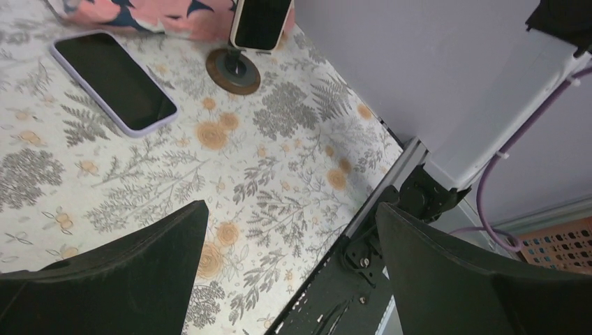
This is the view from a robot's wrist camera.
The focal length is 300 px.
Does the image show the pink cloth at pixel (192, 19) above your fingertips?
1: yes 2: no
1
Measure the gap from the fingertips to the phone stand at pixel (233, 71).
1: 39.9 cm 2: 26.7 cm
1
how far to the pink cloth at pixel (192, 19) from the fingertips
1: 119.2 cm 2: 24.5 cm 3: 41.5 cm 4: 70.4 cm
3
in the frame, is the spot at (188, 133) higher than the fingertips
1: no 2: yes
2
